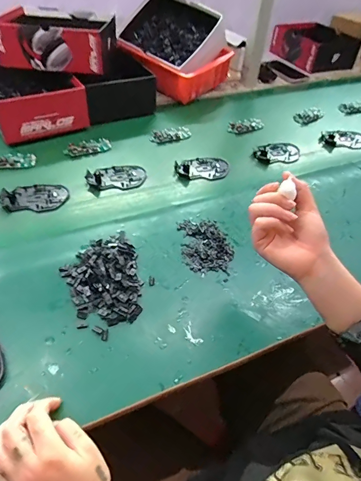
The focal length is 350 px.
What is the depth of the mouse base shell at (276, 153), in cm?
82.4
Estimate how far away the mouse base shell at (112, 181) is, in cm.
70.5
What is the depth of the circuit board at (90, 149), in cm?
76.6
